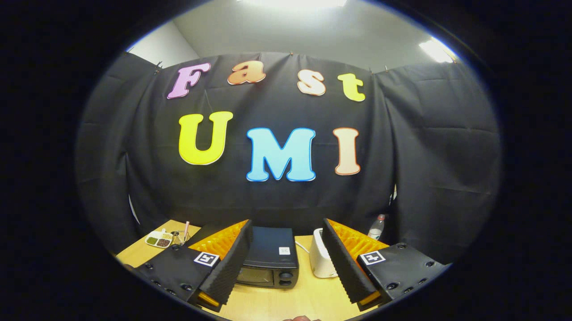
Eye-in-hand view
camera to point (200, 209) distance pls 61.2 cm
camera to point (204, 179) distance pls 62.0 cm
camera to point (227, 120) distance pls 63.2 cm
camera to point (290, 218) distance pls 68.4 cm
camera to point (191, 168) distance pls 60.5 cm
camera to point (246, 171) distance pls 65.3 cm
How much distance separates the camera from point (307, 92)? 69.8 cm
